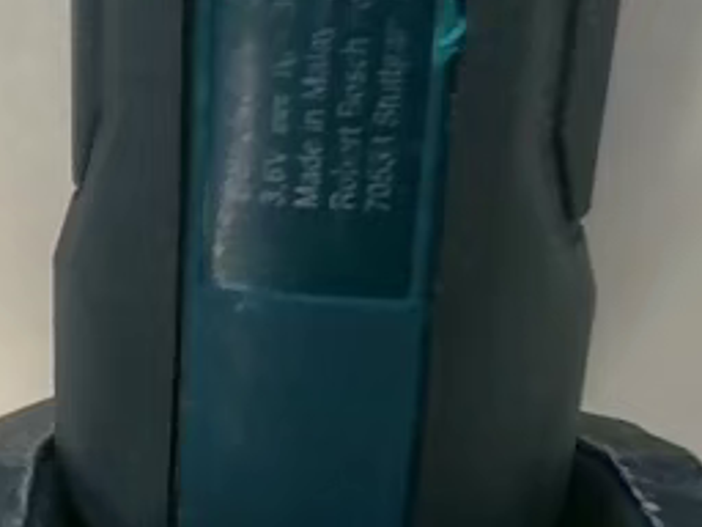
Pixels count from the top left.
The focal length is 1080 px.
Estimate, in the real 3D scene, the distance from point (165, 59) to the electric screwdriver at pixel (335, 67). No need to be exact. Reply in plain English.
About 1 cm apart.
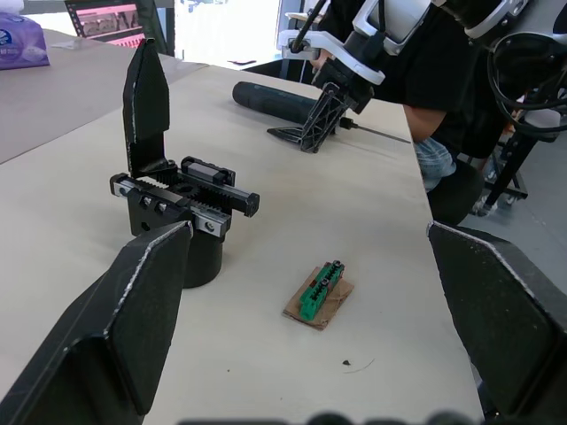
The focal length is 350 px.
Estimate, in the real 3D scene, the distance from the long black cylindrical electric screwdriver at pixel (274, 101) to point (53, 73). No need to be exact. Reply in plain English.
About 34 cm apart.
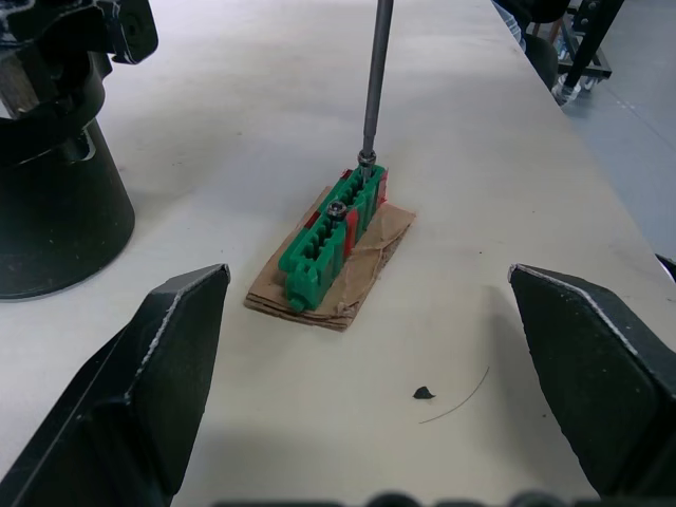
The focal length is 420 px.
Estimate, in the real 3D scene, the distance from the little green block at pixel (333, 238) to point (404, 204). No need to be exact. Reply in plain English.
About 4 cm apart.
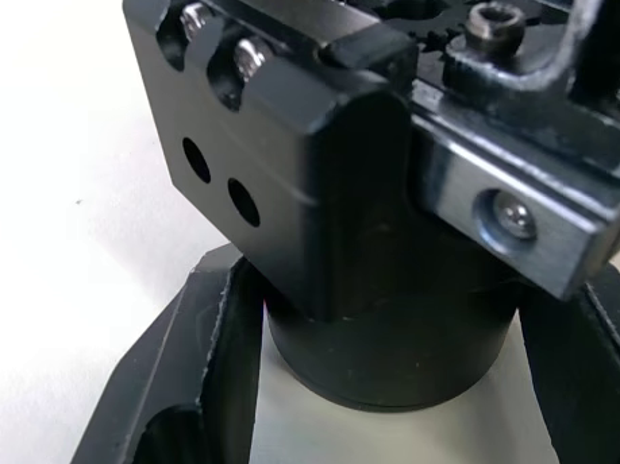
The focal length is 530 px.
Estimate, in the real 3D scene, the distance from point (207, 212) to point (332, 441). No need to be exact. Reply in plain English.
About 5 cm apart.
